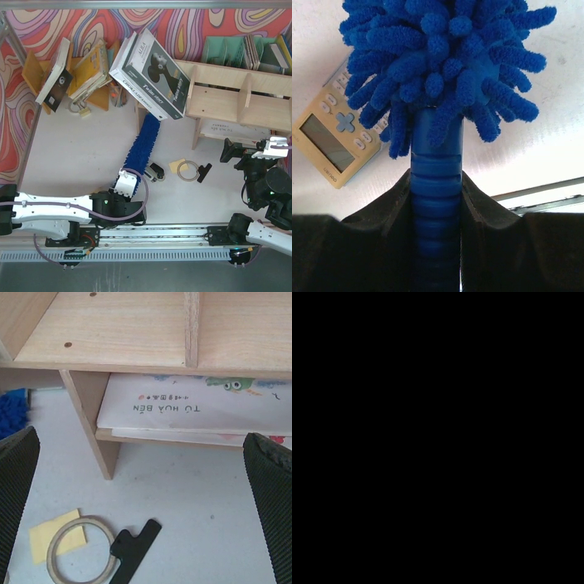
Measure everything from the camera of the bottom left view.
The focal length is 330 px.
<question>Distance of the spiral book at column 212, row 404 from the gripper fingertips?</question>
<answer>27.5 centimeters</answer>
